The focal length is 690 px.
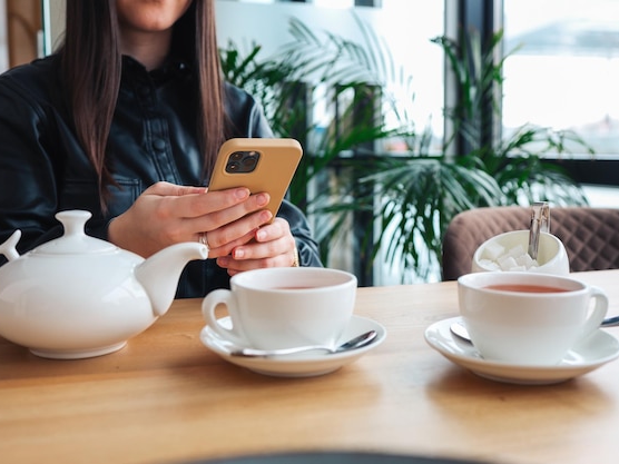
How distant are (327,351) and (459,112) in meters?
2.18

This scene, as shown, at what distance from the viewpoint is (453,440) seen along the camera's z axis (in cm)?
49

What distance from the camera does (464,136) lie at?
112 inches

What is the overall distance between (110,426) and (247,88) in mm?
1972

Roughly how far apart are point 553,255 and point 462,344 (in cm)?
35

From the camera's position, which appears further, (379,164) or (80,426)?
(379,164)

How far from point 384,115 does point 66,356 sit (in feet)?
6.74

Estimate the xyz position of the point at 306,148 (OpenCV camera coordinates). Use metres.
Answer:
(-0.01, -0.31, 2.55)

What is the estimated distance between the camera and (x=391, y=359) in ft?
2.25

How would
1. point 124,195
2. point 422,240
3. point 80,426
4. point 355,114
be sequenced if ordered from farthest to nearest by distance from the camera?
point 355,114
point 422,240
point 124,195
point 80,426

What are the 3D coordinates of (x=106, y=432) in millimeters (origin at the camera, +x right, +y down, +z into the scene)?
(-146, 144, 495)

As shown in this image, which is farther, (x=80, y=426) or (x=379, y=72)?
(x=379, y=72)

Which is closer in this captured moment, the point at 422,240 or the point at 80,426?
the point at 80,426

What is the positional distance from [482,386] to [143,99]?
1.00m

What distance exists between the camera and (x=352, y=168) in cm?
280

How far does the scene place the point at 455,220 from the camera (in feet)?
4.86

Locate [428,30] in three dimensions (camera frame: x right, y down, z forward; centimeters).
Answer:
(52, -88, 303)

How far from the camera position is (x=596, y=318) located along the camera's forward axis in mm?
636

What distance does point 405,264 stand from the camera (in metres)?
2.35

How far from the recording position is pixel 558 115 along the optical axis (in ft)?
8.37

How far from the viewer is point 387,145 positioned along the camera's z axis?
3133 mm

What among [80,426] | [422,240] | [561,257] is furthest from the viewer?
[422,240]

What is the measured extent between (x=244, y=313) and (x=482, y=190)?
1612 mm
